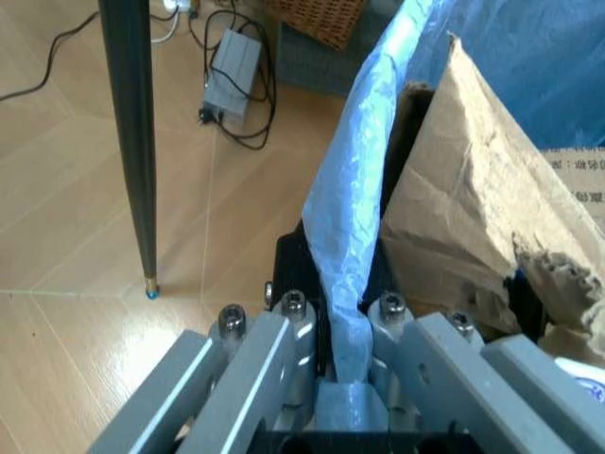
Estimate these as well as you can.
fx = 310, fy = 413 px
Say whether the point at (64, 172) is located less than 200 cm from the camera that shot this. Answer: Yep
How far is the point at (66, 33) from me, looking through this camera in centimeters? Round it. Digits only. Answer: 94
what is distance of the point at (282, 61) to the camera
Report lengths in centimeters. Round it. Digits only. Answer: 104
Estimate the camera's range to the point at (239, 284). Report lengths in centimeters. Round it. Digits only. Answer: 85
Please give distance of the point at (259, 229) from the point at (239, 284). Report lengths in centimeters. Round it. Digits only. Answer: 14
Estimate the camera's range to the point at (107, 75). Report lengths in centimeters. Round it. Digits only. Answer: 93
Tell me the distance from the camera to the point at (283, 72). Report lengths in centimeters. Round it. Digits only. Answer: 106
